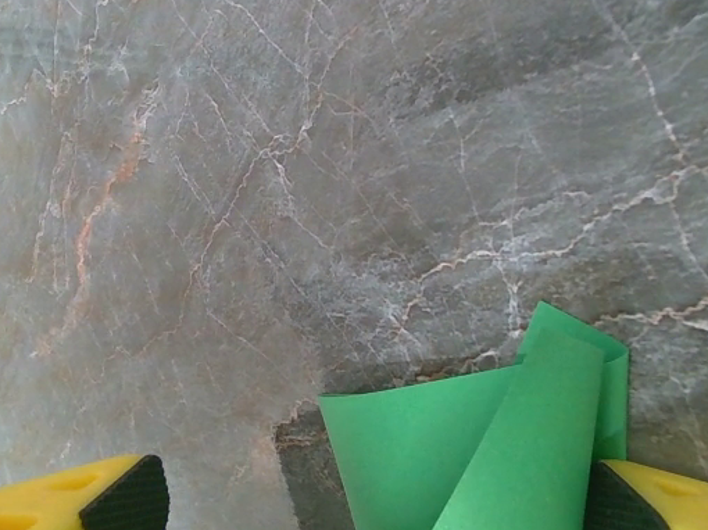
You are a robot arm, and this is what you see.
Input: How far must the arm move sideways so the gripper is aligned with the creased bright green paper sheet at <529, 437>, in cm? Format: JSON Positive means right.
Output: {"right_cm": 2}
